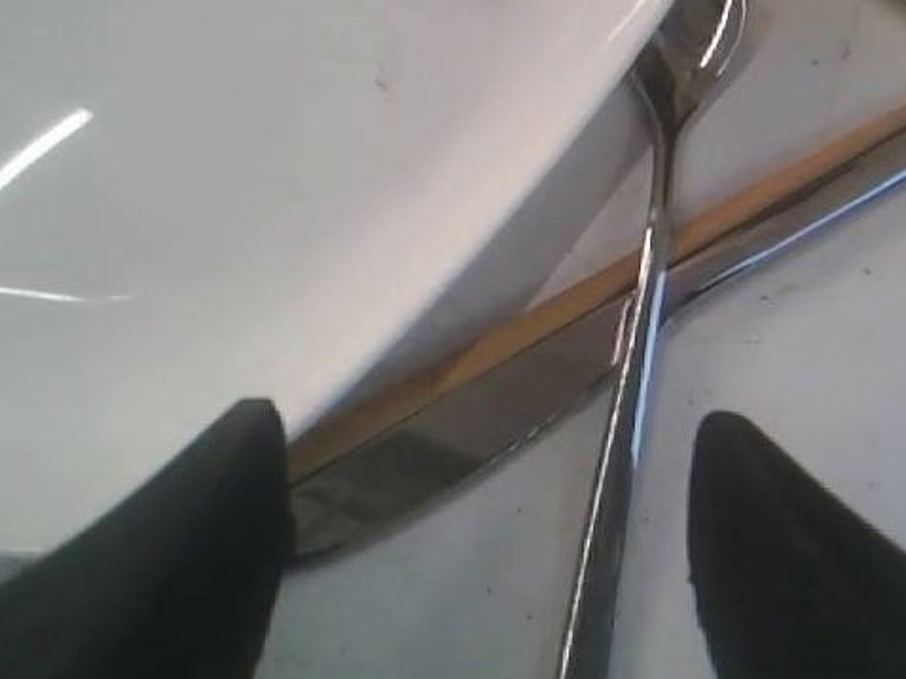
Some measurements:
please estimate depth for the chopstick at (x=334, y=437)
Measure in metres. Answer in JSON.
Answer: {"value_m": 0.178}
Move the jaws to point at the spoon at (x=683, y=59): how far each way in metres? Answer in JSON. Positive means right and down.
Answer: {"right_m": 0.042, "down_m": -0.038}
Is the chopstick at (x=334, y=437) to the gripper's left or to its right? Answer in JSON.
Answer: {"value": "left"}
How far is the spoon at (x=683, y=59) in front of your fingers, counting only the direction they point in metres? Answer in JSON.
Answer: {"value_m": 0.124}
